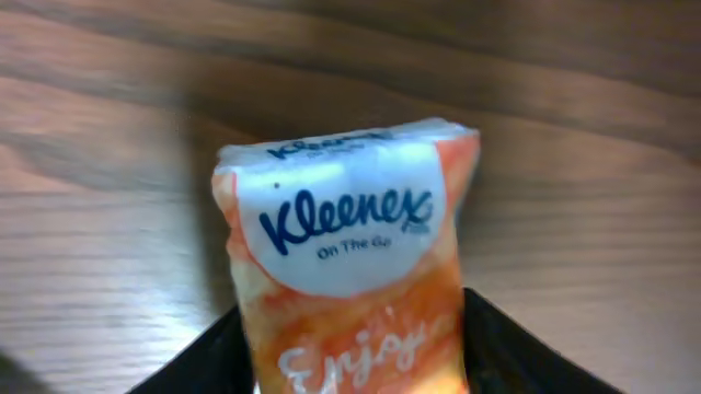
In camera coordinates, the Kleenex pack at x=351, y=219 has a depth of 6.8 cm.
Point x=466, y=362 is at a depth of 8.6 cm.
The offset in depth of point x=667, y=169 relative to point x=69, y=97 is 3.2 cm.
The distance between the lens and point x=124, y=124 is 8.2 cm.
